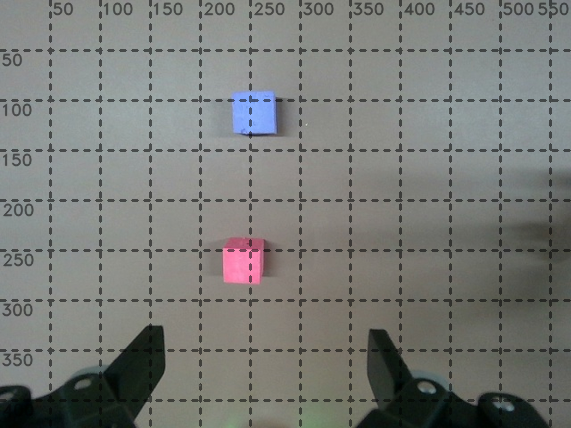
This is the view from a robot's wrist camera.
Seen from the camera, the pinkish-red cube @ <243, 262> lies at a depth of 552 mm.
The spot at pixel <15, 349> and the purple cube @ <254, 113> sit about 645 mm from each other.
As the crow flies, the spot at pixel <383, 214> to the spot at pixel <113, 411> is 544 mm.
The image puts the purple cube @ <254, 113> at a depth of 501 mm.
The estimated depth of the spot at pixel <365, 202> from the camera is 584 mm.
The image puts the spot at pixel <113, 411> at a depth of 87 mm.
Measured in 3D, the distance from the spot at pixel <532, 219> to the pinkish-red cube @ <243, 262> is 495 mm.
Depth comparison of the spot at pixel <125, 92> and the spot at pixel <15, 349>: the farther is the spot at pixel <15, 349>.
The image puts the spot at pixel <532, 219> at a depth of 584 mm.
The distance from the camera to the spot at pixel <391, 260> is 605 mm.
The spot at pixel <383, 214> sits 587 mm from the camera.
